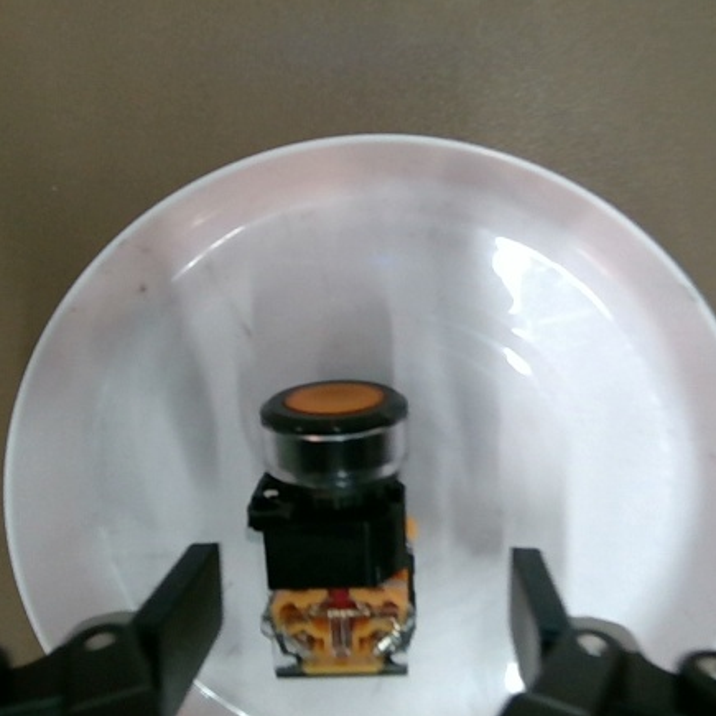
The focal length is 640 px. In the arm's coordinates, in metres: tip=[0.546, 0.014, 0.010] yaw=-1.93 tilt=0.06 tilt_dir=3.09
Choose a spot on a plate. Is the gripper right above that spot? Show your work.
Plate: pixel (581, 423)
Spot straight below the gripper: (370, 575)
Gap right in the picture ≈ 0.057 m
Gap up in the picture ≈ 0.037 m
Picture right, in the arm's axes = (cos(yaw), sin(yaw)) = (cos(-1.93), sin(-1.93)) = (-0.352, -0.936)
Picture up, in the arm's axes = (-sin(yaw), cos(yaw)) = (0.936, -0.352)
Move = gap right · picture right + gap up · picture up = 0.057 · (-0.352, -0.936) + 0.037 · (0.936, -0.352) = (0.015, -0.066) m
Goal = tip + move = (0.546, 0.014) + (0.015, -0.066) = (0.561, -0.052) m
Length of the move = √(0.015² + (-0.066)²) = 0.068 m
Lined up (within 0.02 m)? 0.068 ≥ 0.02, so no
